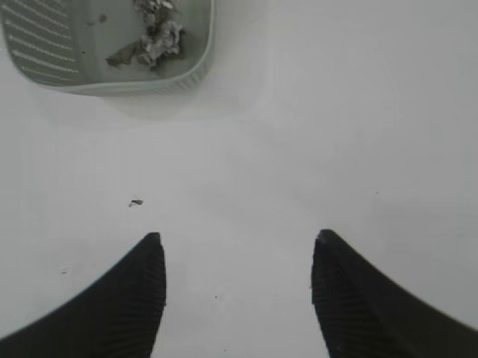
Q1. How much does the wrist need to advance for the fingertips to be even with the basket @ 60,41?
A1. approx. 249 mm

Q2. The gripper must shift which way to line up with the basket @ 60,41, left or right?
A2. left

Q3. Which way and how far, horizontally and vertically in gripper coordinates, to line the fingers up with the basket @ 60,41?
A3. left: 152 mm and up: 37 mm

